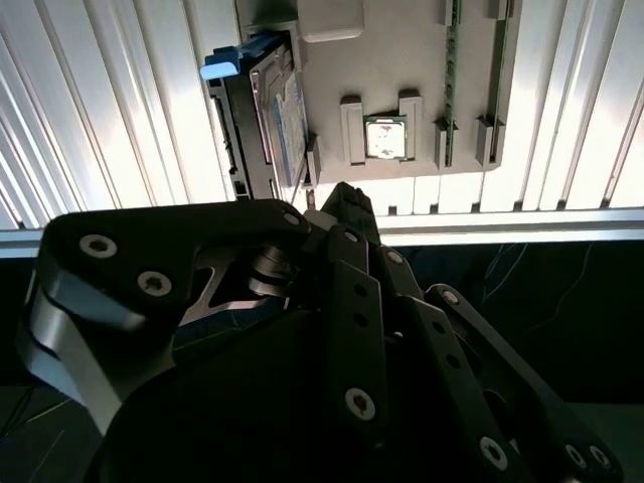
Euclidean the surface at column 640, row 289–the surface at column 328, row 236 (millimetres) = 1865
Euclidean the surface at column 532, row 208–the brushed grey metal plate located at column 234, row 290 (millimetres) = 358
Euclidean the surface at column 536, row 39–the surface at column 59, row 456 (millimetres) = 2222
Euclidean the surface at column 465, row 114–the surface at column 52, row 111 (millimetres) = 366
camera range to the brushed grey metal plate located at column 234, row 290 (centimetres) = 11.0
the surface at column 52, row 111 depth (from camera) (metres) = 0.358
